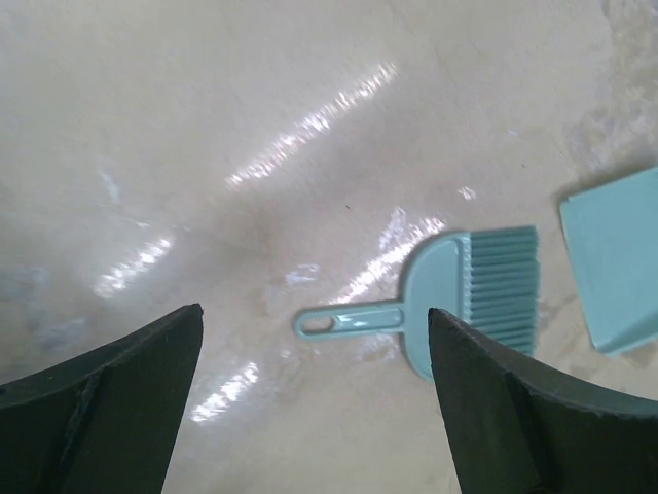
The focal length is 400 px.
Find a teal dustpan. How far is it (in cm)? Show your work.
Position in the image: (615, 262)
Edges: (608, 183), (608, 354)
Size in pixels = 354 - 183 = 171 px
True size: about 14.9 cm
Distance = focal length * true size / size in pixels = 400 * 14.9 / 171 = 34.9 cm
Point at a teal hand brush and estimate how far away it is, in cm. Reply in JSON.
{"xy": [452, 293], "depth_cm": 30.7}
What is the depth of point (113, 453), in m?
0.088
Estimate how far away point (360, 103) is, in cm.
27.6
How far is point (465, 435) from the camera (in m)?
0.106
